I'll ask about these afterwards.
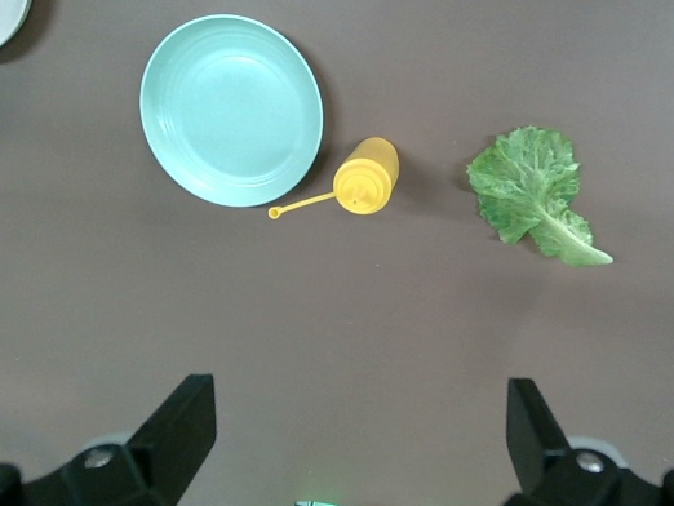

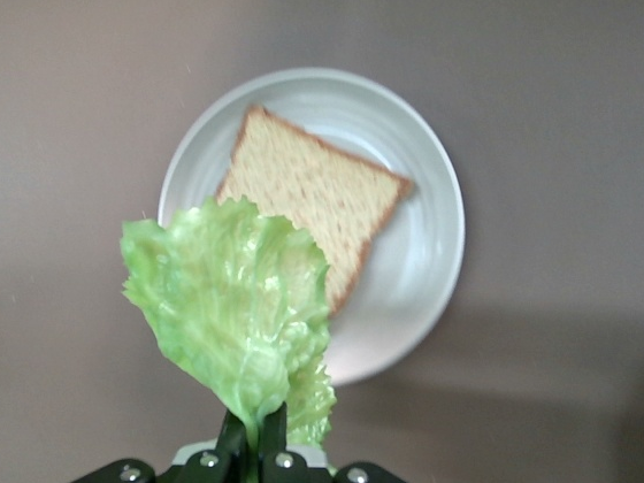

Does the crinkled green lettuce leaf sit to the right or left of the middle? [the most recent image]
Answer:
left
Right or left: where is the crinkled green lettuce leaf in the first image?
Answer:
right
